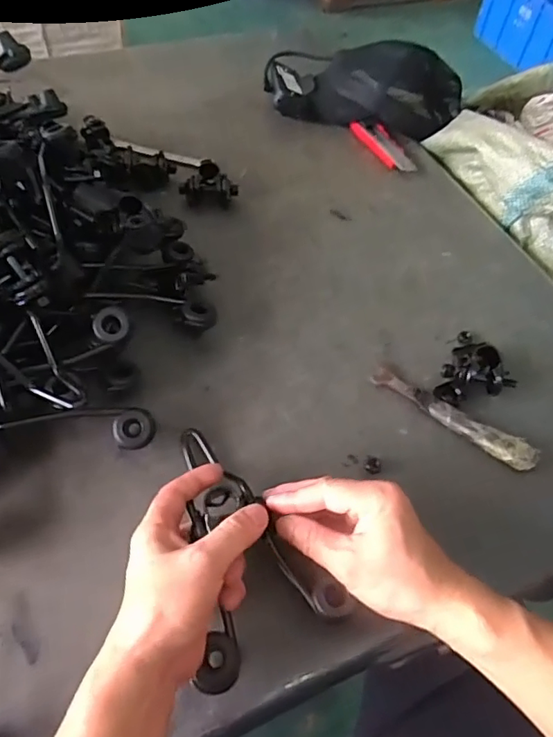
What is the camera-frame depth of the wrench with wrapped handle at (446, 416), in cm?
49.8
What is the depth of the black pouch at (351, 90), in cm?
77.1
